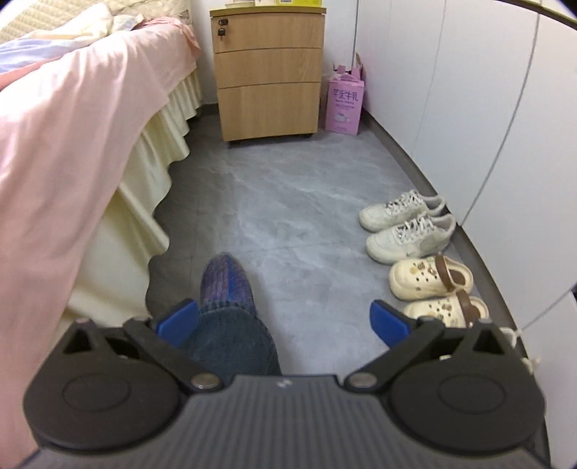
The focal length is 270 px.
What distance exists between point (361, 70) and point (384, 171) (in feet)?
1.80

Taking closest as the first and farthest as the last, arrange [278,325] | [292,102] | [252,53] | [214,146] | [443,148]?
[278,325] < [443,148] < [252,53] < [292,102] < [214,146]

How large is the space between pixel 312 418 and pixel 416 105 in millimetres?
967

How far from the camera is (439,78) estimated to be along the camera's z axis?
0.59 m

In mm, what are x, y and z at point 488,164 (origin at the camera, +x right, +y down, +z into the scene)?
(508, -187, 502)

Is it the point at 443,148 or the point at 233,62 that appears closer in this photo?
the point at 443,148

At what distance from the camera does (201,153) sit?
1.05 m

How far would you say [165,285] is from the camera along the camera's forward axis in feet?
2.09

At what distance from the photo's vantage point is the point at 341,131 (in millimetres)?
1152

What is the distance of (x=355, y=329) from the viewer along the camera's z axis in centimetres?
56.8

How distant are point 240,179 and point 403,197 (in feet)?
1.81

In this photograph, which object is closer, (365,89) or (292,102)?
(292,102)

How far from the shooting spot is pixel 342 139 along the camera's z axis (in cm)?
113.2

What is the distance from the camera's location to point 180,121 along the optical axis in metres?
0.75

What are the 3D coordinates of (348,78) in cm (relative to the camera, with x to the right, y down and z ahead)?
(28.4, -71.6, 101.4)

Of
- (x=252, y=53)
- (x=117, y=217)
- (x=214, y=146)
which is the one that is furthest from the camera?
(x=214, y=146)

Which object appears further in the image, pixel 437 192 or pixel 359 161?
pixel 359 161

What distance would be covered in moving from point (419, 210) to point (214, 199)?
25.31 inches

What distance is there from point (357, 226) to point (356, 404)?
0.77 m

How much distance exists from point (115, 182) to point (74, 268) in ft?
0.58

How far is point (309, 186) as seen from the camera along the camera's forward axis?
0.90 m

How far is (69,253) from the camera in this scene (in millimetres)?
243

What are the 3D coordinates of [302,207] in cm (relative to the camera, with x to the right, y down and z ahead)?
(5.5, -9.8, 82.9)
